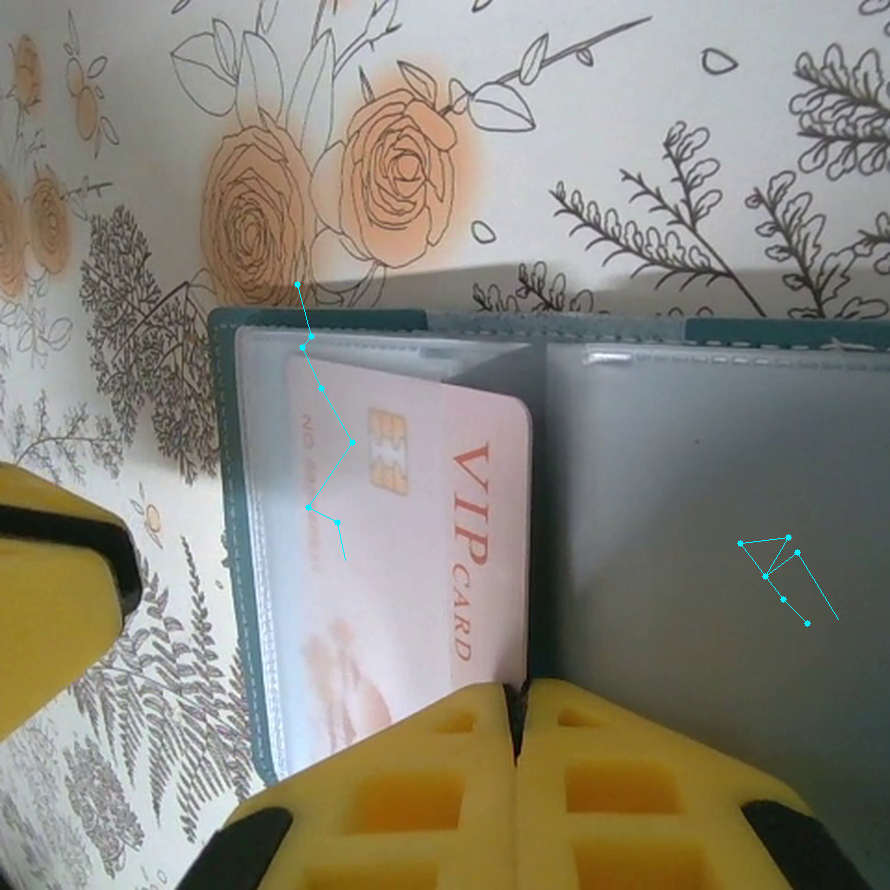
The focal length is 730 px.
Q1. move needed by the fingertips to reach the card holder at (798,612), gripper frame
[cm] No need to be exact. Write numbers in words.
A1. three centimetres to the right, two centimetres up, one centimetre back

